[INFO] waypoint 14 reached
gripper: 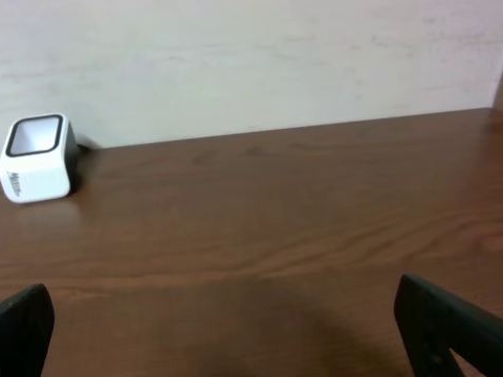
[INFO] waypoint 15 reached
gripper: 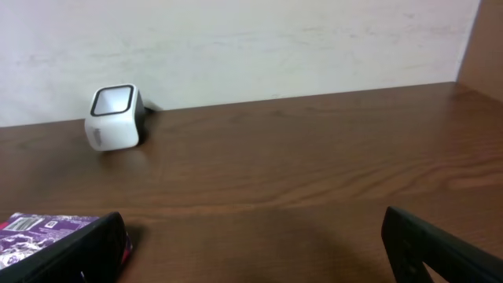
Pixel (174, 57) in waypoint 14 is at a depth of 21 in.
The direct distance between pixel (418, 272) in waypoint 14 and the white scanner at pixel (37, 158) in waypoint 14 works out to 18 in.
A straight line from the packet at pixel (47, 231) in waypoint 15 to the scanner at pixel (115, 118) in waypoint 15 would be 9 in long.
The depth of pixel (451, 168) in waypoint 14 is 19 in.
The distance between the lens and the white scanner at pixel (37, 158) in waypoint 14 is 16 in.
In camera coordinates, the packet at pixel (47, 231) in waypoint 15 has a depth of 9 in.
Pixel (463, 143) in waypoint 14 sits 22 in from the camera.
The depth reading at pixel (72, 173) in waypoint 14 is 19 in.
